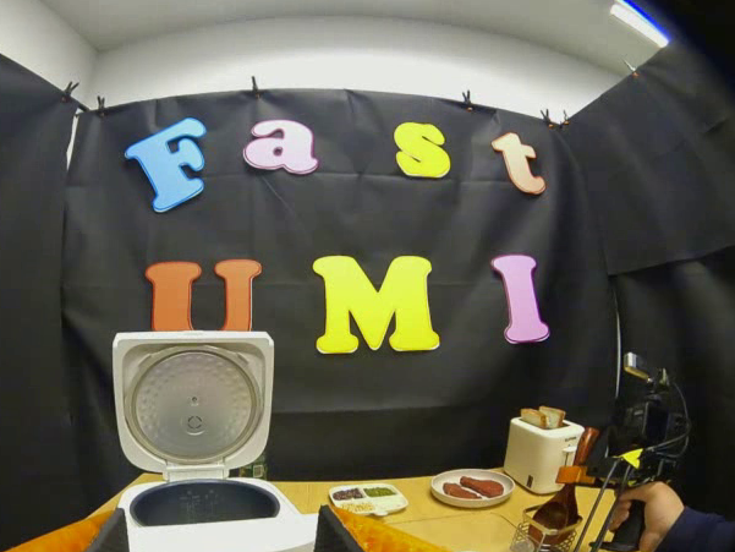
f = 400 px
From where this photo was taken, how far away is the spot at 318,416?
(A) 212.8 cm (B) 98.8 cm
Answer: B
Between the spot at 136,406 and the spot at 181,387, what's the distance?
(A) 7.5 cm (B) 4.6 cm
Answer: A
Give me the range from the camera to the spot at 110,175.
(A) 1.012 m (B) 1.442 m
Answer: A
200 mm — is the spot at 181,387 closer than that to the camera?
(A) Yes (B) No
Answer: B
